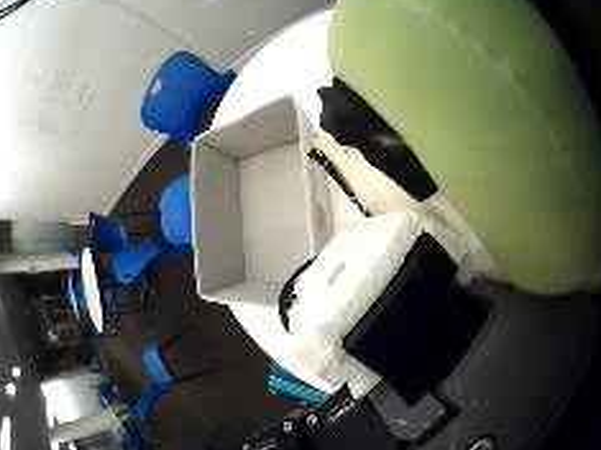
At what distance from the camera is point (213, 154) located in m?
0.393

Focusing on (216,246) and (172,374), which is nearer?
(216,246)

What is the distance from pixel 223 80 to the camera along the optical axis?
0.805 metres

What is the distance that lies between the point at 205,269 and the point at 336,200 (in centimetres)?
29.9

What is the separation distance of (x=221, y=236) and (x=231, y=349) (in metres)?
1.527

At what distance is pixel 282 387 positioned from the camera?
1.593ft

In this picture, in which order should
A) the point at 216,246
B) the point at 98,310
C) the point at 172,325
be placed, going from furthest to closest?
the point at 172,325
the point at 98,310
the point at 216,246

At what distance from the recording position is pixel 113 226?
1227mm

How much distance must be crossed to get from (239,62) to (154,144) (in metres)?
1.441

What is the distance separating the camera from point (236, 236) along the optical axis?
44.6 centimetres

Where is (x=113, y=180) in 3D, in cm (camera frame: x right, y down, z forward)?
(-272.6, -70.8, 198.9)

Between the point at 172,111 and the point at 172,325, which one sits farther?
the point at 172,325

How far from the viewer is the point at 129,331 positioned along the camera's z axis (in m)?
2.202

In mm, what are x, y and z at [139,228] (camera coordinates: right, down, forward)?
(-2107, 44, 1995)

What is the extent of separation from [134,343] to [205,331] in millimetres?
2211

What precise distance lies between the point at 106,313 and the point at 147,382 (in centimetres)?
167.2

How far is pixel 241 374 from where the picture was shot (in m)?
1.374

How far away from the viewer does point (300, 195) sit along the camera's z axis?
41.8 centimetres

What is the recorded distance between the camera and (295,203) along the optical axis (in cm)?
42.2

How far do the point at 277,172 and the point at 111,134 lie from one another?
7.818ft

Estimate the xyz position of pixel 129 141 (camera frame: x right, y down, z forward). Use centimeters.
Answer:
(-198.2, -103.6, 161.4)

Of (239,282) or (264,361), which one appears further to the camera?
(264,361)

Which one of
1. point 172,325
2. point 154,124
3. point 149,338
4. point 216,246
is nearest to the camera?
point 216,246
